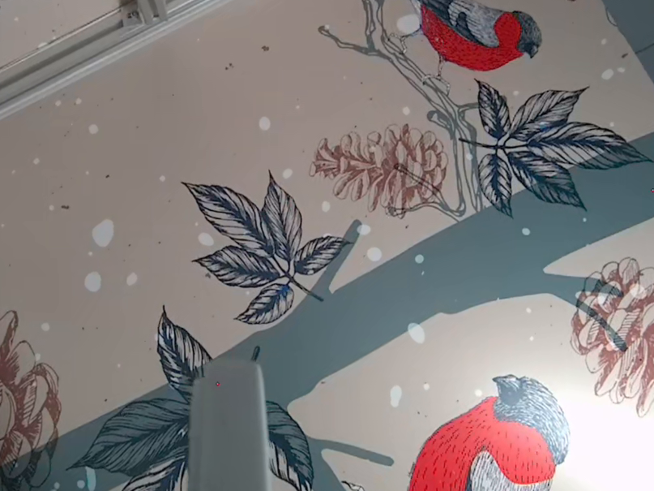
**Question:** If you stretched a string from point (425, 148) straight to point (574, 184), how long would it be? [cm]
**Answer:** My estimate is 18.4 cm.

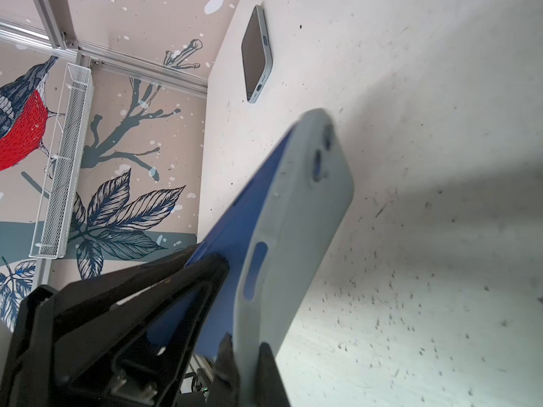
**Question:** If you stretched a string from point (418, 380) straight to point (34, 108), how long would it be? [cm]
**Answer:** My estimate is 92.3 cm.

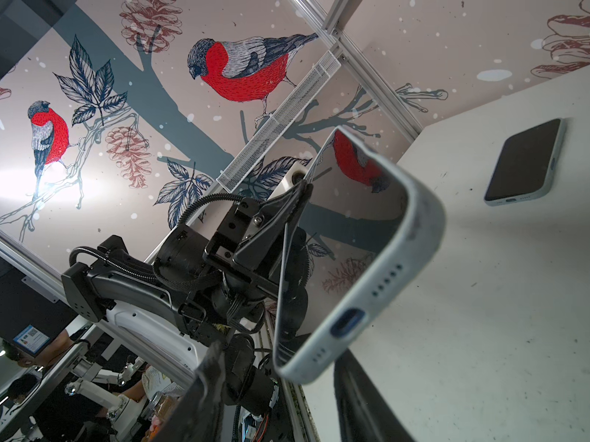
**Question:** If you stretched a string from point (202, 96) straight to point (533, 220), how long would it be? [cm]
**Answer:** My estimate is 76.2 cm.

